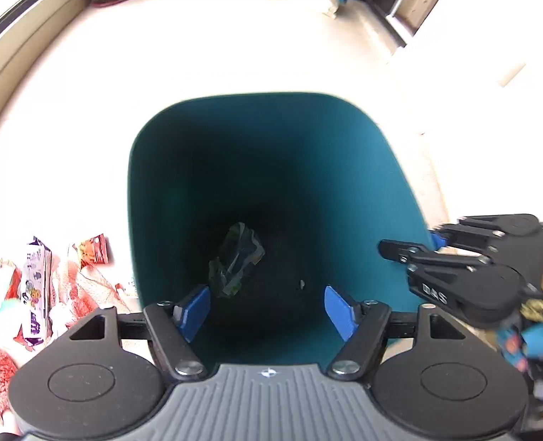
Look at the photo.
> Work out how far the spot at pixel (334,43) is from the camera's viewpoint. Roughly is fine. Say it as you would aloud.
Seventy-nine centimetres.
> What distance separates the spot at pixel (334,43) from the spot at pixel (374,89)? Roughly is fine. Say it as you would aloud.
Twenty-seven centimetres.
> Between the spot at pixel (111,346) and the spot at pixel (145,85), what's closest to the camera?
The spot at pixel (111,346).
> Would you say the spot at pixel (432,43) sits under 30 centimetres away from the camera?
Nope.
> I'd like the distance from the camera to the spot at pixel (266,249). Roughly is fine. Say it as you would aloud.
Forty-five centimetres.
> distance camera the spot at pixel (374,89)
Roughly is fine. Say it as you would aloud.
Seventy-one centimetres.
